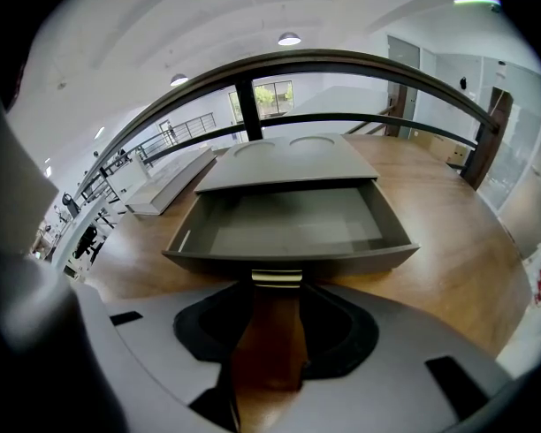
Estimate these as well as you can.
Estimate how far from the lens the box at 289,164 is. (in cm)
approx. 17.7 centimetres

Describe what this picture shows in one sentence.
A gripper is positioned at the handle of an open, empty grey drawer on a wooden surface, with railings and a bright indoor space behind it.

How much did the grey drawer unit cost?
Can't tell from the photo

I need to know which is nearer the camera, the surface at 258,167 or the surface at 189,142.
the surface at 258,167

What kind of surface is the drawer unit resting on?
A brown wooden surface

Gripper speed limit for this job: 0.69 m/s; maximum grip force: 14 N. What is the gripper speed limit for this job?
The gripper speed limit is 0.69 m/s.

